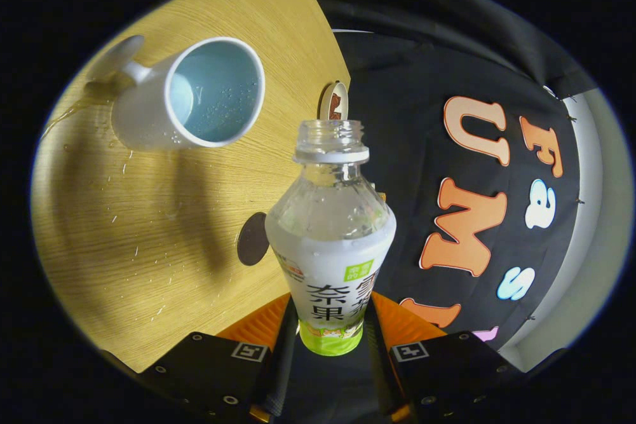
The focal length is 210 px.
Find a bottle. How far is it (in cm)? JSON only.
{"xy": [331, 218], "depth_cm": 8.0}
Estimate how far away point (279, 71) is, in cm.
28.4
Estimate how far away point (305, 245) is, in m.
0.077
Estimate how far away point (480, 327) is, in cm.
61.2
